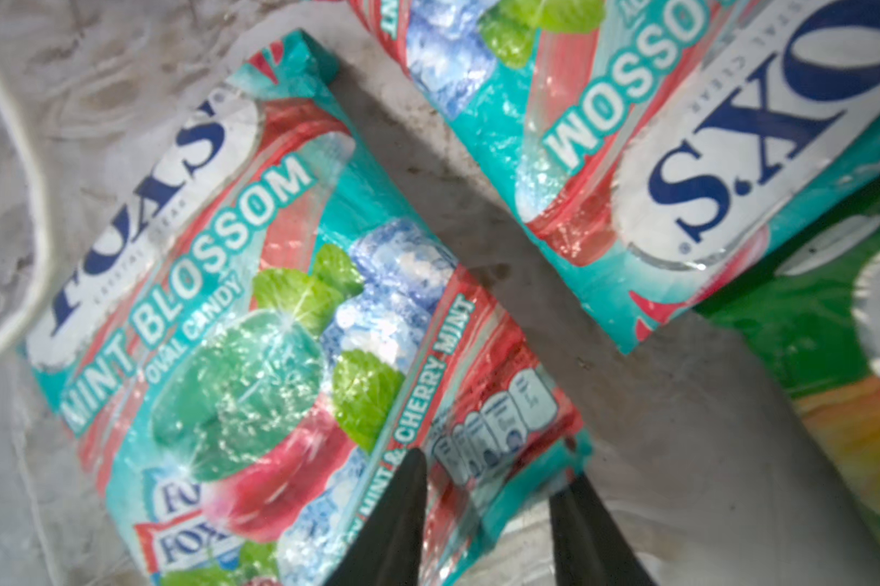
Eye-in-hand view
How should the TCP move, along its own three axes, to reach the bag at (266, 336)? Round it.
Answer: Move the gripper 6 centimeters to the left, 3 centimeters up and 1 centimeter forward.
